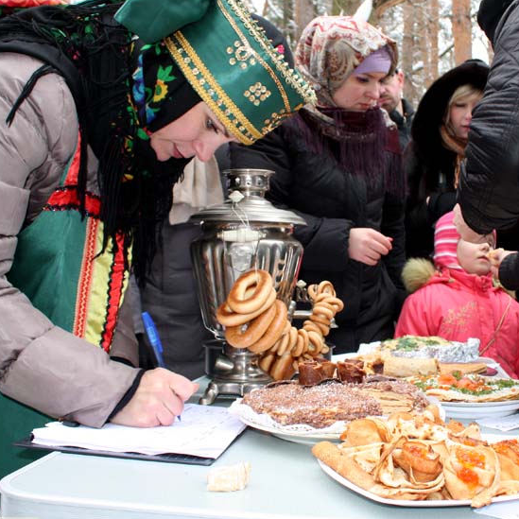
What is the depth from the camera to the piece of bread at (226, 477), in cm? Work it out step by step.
Opposite edges: (206, 483), (250, 474)
True size across the line of sight ≈ 6.0 cm
Size in the image = √((250 - 206)² + (483 - 474)²) = 45 px
Focal length ≈ 670 px
Depth = focal length × true size / size in the image = 670 × 6.0 / 45 = 89.3 cm
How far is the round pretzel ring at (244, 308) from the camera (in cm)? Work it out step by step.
Opposite edges: (217, 309), (276, 300)
True size across the line of sight ≈ 11.9 cm
Size in the image = √((276 - 217)² + (309 - 300)²) = 60 px
Depth = focal length × true size / size in the image = 670 × 11.9 / 60 = 132.9 cm
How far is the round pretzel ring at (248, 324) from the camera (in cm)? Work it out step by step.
Opposite edges: (224, 332), (277, 314)
True size across the line of sight ≈ 11.5 cm
Size in the image = √((277 - 224)² + (332 - 314)²) = 56 px
Depth = focal length × true size / size in the image = 670 × 11.5 / 56 = 137.6 cm
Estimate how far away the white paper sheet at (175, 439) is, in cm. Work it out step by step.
Opposite edges: (35, 429), (237, 437)
True size across the line of sight ≈ 31.9 cm
Size in the image = √((237 - 35)² + (437 - 429)²) = 202 px
Depth = focal length × true size / size in the image = 670 × 31.9 / 202 = 105.8 cm
